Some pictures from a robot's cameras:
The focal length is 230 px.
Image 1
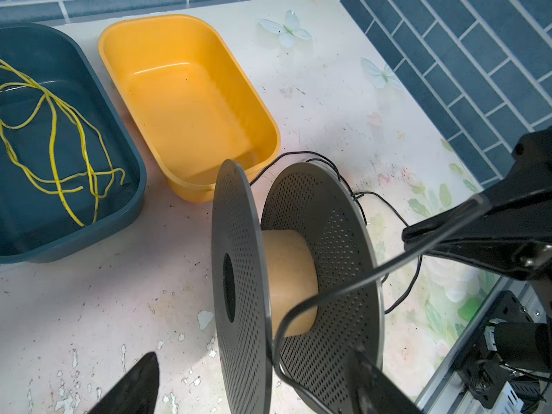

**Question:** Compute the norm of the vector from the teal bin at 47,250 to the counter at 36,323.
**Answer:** They're about 9.2 centimeters apart.

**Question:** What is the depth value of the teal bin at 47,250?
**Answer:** Looks like 18.0 centimeters.

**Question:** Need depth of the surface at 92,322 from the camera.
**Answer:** Somewhere near 22.2 centimeters.

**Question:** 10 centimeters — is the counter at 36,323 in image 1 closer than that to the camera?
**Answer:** No

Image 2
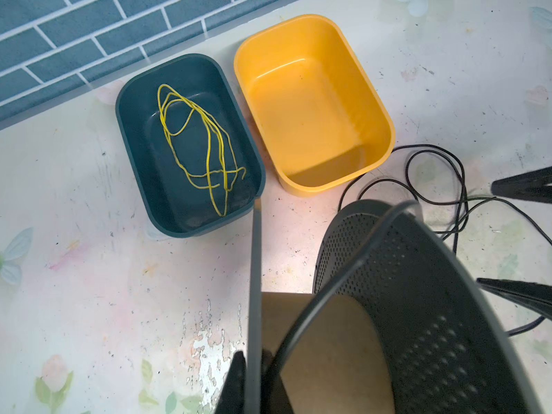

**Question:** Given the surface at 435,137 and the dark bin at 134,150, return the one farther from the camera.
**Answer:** The farther one is the surface at 435,137.

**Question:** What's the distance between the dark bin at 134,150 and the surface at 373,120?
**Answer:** Best guess: 34.3 centimeters.

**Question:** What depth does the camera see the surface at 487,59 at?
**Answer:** Somewhere near 44.7 centimeters.

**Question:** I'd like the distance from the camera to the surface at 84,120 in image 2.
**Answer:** Its depth is about 39.0 centimeters.

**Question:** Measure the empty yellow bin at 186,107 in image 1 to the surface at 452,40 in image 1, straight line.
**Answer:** Approximately 58.5 centimeters.

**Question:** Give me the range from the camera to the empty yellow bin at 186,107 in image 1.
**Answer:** About 35.9 centimeters.

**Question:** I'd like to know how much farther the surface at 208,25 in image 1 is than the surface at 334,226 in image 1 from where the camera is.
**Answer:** Looks like 19.0 centimeters.

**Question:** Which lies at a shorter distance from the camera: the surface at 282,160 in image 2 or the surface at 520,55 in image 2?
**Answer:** The surface at 282,160 in image 2, by the look of it.

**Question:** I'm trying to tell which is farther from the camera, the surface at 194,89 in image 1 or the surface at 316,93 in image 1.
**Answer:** Probably the surface at 316,93 in image 1.

